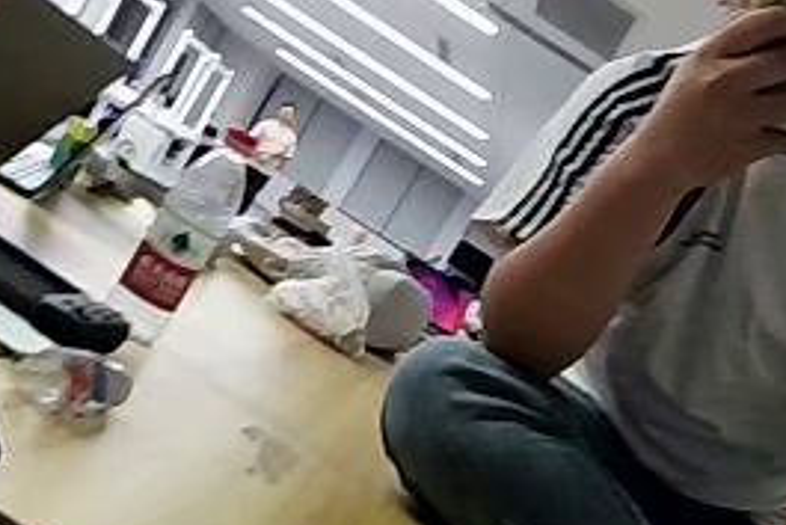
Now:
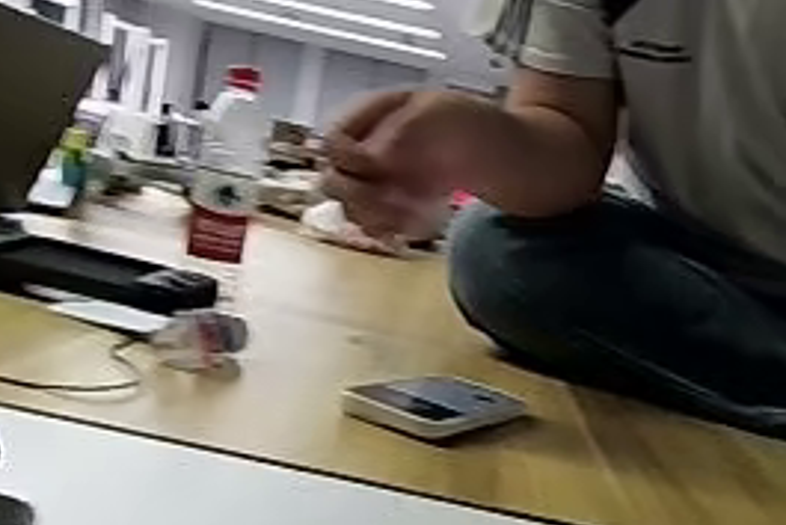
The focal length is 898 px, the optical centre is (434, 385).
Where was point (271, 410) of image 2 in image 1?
[112, 483]
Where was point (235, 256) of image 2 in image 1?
[170, 304]
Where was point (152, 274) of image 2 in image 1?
[62, 295]
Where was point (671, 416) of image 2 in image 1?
out of view
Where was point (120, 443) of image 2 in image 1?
out of view
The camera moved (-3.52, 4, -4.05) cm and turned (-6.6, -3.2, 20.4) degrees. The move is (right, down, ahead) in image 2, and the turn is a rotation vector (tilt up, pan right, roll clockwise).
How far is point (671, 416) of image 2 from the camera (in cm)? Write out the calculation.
Same point in image 1: out of view, so can't triangulate
Estimated depth ≈ 77.5 cm
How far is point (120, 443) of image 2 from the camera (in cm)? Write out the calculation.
Same point in image 1: out of view, so can't triangulate
Estimated depth ≈ 44.9 cm
